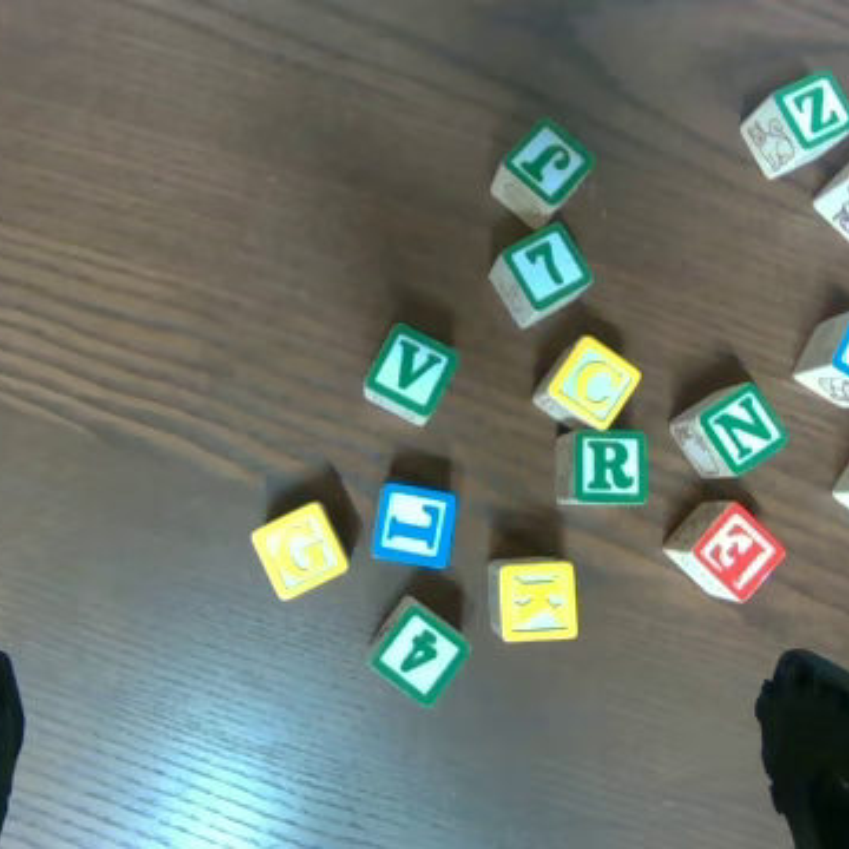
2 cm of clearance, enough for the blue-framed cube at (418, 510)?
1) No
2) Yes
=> 1)
